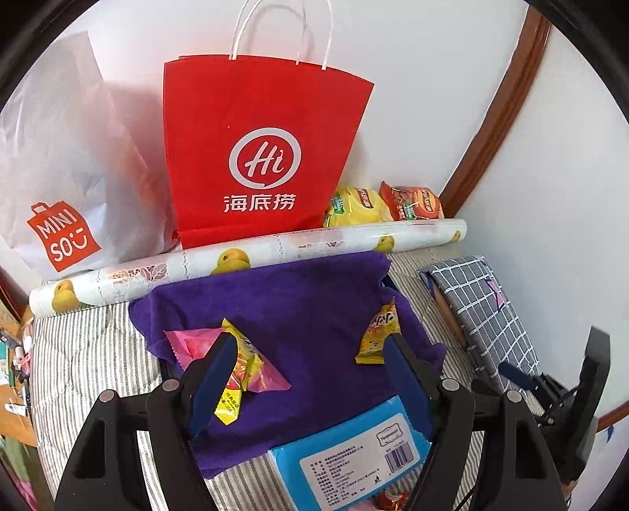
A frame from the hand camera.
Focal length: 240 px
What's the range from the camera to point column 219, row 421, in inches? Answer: That's 8.3in.
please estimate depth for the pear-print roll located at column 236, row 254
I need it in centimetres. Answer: About 28.8cm.
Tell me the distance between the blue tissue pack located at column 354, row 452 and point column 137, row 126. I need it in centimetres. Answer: approx 46.9cm
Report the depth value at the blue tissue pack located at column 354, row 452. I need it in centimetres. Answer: Roughly 17.6cm from the viewpoint.
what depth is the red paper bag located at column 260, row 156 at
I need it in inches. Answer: About 9.7in from the camera.
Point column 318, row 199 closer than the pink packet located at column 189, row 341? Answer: No
